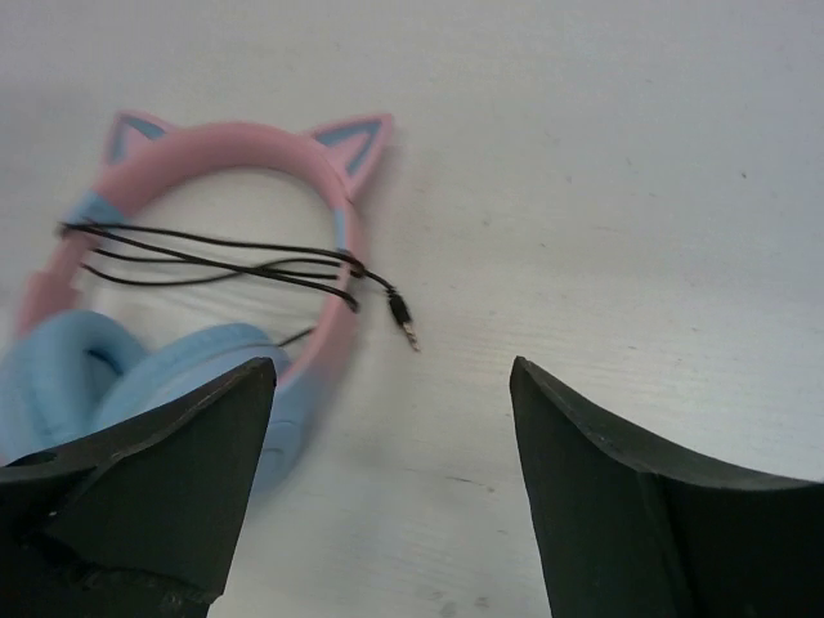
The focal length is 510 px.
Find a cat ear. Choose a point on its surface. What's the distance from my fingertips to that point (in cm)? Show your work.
Where the fingertips would meet: pixel (391, 372), depth ~ 14.9 cm
Cat ear: pixel (353, 142), depth ~ 26.8 cm
Ahead = object depth - fingertip depth = 26.8 - 14.9 = 11.9 cm
Right of the fingertips ~ -2.5 cm
Down from the fingertips ~ -10.9 cm
Straight-line distance = sqrt(ahead**2 + right**2 + down**2) = sqrt(11.9**2 + (-2.5)**2 + (-10.9)**2) = 16.3 cm
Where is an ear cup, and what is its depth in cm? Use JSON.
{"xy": [204, 354], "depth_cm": 19.9}
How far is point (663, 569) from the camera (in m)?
0.064
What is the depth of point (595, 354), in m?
0.237
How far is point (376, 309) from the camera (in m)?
0.262
